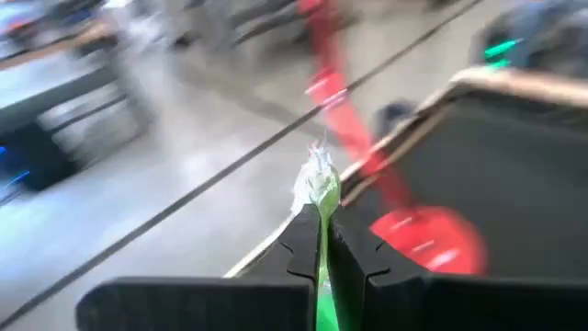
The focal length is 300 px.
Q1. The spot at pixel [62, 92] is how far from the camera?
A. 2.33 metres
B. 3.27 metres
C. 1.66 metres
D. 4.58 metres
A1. A

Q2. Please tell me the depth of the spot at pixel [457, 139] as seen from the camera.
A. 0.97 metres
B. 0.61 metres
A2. B

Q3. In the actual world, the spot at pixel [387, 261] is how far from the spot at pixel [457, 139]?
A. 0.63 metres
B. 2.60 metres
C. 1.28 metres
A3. A

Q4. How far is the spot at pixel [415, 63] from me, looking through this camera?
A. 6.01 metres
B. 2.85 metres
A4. B

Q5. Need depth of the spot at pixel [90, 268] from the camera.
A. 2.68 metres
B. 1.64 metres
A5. B

